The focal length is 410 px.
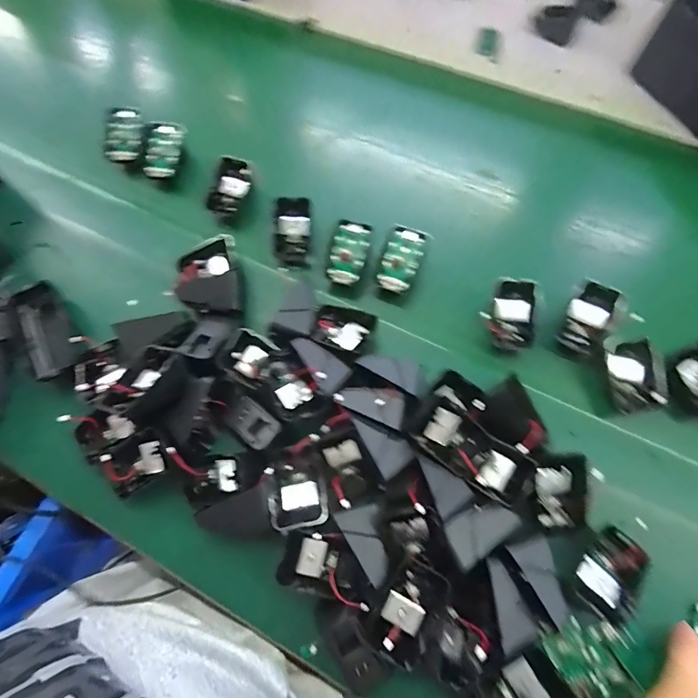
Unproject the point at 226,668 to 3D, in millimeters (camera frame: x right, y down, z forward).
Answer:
(-96, 250, 318)

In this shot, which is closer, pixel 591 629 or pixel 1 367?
pixel 591 629

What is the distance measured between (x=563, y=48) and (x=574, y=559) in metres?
0.691

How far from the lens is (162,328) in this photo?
403mm

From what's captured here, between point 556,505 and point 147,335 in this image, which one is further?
point 147,335

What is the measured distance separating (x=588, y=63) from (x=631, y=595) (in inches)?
27.01

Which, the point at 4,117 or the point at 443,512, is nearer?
the point at 443,512

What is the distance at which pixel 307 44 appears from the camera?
711 millimetres

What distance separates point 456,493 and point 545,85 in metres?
0.626

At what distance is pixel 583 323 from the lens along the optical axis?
40.8 cm

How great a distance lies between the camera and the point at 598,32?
58.9 centimetres

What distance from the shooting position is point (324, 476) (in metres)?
0.356

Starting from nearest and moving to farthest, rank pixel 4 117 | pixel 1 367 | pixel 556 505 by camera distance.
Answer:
1. pixel 556 505
2. pixel 1 367
3. pixel 4 117

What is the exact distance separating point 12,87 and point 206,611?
92.5 cm

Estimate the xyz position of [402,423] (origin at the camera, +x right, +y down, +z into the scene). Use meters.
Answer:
(0.046, 0.064, 0.349)

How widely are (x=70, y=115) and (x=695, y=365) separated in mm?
1101

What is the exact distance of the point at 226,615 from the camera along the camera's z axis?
36.0 centimetres

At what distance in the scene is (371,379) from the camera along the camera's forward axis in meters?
0.373

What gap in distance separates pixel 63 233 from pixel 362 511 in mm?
471

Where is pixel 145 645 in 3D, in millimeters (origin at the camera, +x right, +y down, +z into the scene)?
(-151, 220, 301)

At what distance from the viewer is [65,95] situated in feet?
2.655

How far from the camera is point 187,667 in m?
0.303

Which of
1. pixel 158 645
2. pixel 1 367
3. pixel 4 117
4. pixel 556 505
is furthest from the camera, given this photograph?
pixel 4 117
